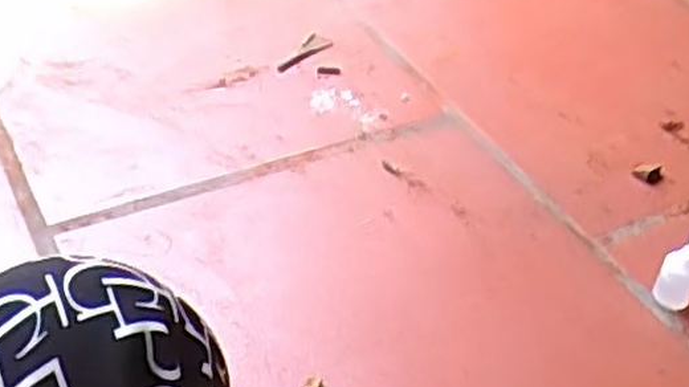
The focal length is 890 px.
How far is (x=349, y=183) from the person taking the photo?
99.7cm

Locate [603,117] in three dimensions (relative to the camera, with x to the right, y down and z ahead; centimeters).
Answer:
(33.1, -9.7, 114.1)

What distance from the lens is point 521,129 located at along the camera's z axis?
1109mm

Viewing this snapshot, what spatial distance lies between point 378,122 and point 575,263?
0.306 metres

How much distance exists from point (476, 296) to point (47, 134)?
52.1 cm

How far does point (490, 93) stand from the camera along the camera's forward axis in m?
1.157

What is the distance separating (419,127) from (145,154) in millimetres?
335

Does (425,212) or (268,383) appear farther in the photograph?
(425,212)

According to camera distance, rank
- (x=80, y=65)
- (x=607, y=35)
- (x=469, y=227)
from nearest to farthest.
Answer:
(x=469, y=227)
(x=80, y=65)
(x=607, y=35)

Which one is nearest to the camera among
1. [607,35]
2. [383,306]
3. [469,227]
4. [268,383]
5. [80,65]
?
[268,383]

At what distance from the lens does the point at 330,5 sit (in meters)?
1.197

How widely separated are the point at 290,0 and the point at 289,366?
555mm

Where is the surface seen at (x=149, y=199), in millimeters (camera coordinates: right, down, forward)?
(-210, 6, 951)

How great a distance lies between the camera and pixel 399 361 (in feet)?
2.668

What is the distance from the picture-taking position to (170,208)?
0.942 meters

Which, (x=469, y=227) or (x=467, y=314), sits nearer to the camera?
(x=467, y=314)

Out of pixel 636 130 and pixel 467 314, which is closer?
pixel 467 314

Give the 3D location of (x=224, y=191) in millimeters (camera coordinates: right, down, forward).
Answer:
(-131, -2, 970)

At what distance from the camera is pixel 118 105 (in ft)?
3.643

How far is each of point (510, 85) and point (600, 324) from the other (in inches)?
15.95

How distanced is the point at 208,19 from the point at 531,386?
606 mm

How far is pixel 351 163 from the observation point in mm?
1035

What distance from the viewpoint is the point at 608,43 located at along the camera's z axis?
4.226 feet
